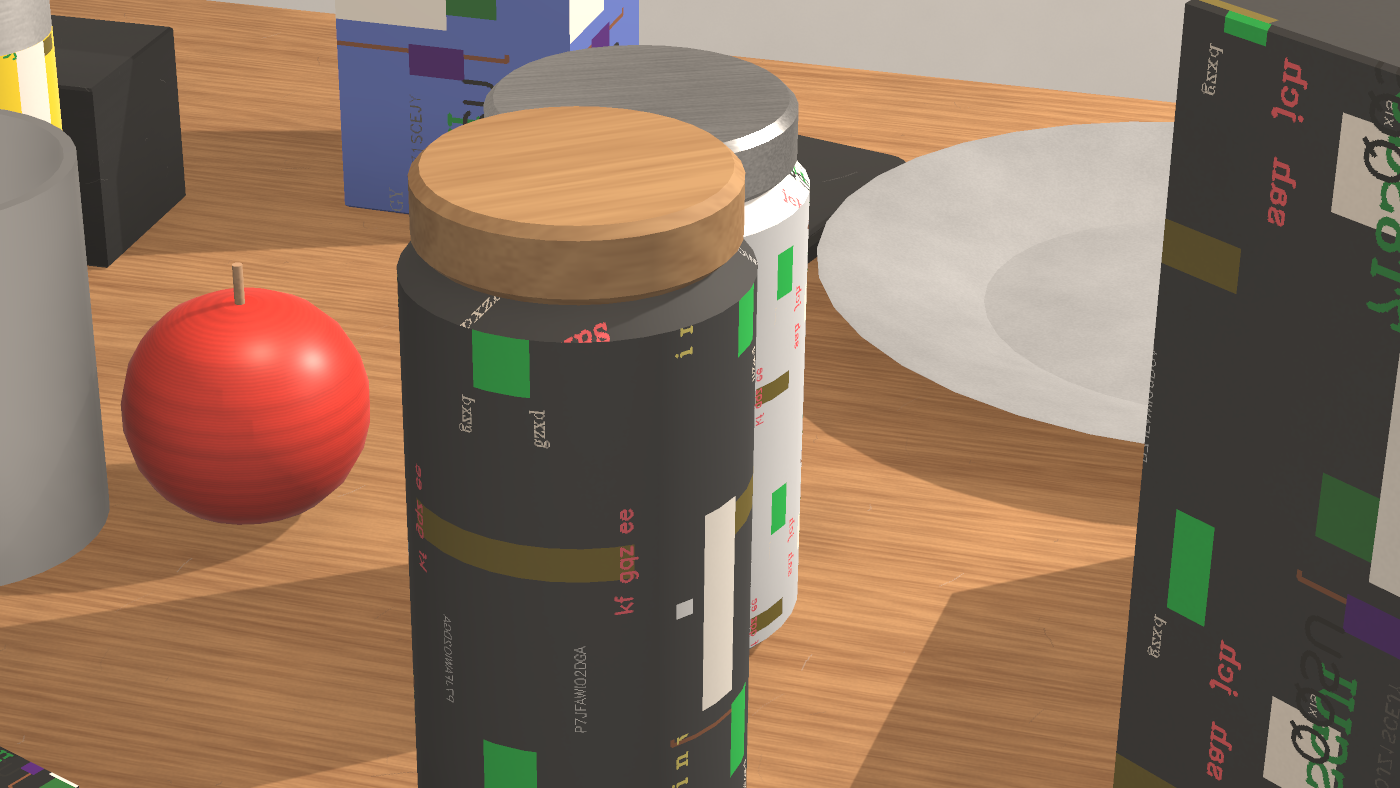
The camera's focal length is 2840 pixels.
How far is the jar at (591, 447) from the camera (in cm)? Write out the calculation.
Physical span ≈ 6.4 cm
Endpoints: (404, 447), (753, 447)
Span in the image = 753 - 404 = 349 px
Depth = focal length * physical span / span in the image = 2840 * 6.4 / 349 = 52.1 cm
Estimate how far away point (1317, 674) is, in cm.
43.5
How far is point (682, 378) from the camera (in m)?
0.502
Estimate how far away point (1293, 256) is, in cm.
41.4
